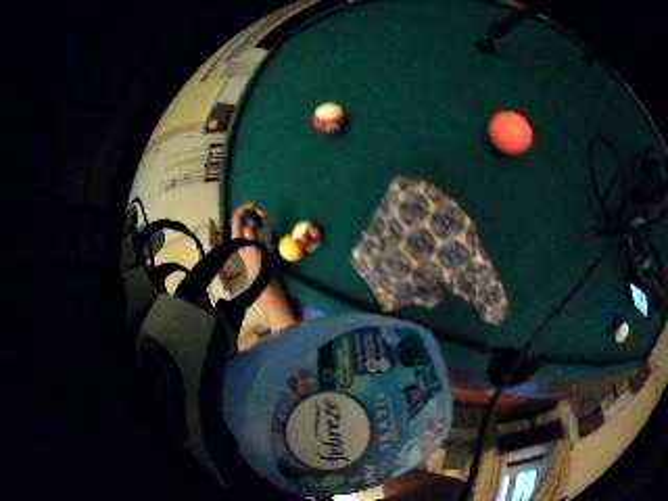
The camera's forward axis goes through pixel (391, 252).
point (458,172) distance to camera (metres): 0.211
point (508,193) range from camera (metres): 0.192
camera-to-point (516,207) distance (metres): 0.193
viewer distance to point (485,201) (metres): 0.209
point (485,201) / point (516,207) distance (metres): 0.048
